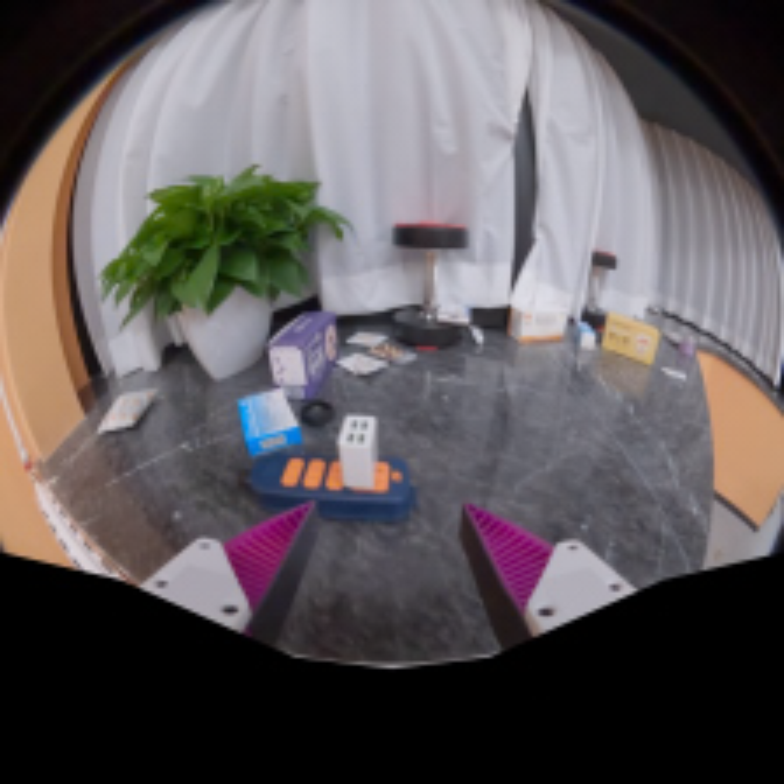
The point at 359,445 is 8.5 cm above the table.
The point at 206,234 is 28.3 cm above the table.
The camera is 25.4 cm above the table.
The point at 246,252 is 24.0 cm above the table.
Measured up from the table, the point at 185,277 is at 22.6 cm.
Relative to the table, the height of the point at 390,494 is 3.4 cm.
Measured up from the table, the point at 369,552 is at 0.0 cm.
